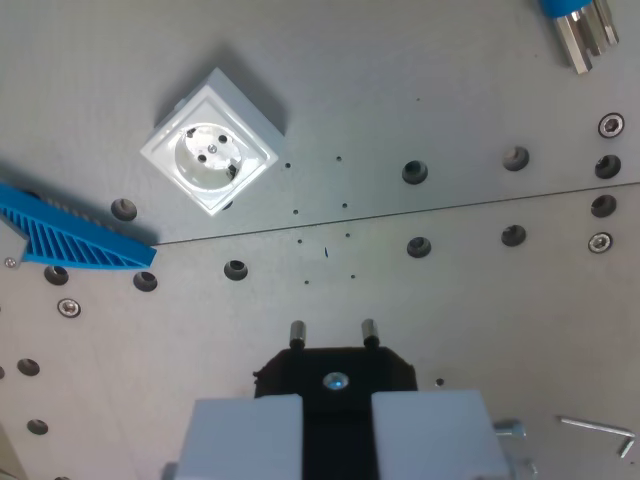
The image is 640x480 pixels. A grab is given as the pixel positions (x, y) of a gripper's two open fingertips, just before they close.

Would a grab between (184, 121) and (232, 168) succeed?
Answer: No

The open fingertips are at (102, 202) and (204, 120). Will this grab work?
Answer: No

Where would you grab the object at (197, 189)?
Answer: [[172, 87], [255, 186]]

